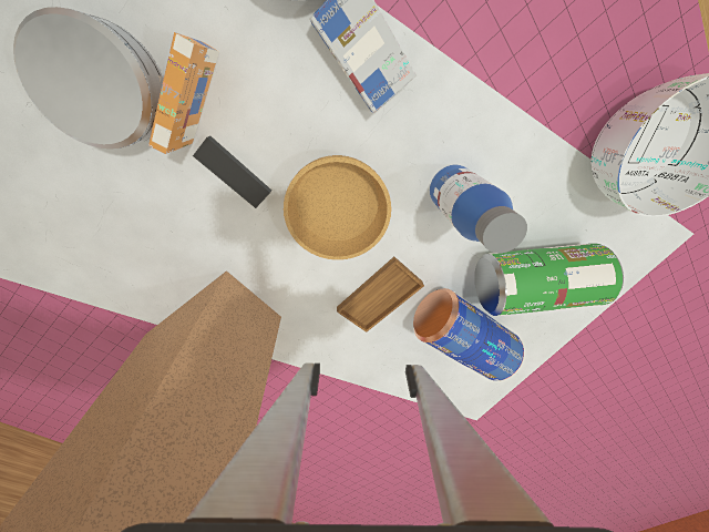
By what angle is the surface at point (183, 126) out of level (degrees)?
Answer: 90°
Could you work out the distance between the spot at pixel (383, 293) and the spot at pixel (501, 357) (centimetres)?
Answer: 14.8 centimeters
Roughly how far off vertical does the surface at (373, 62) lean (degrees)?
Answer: 90°
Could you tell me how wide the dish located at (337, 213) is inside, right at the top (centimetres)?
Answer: 9.0 centimeters
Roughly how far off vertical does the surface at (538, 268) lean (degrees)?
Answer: 34°
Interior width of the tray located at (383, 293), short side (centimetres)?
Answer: 4.4 centimeters
